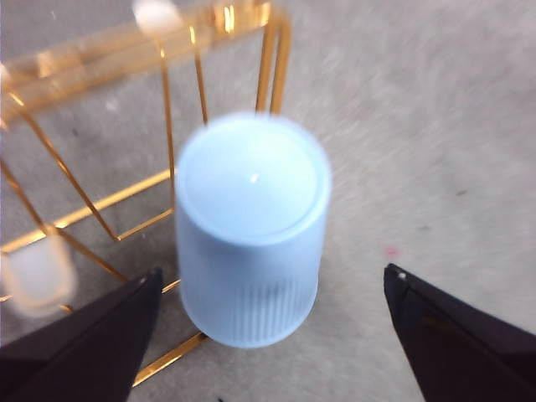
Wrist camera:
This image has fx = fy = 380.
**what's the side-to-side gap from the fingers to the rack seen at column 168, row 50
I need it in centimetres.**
4.3 centimetres left.

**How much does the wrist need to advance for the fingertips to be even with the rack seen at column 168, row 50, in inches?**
2.1 inches.

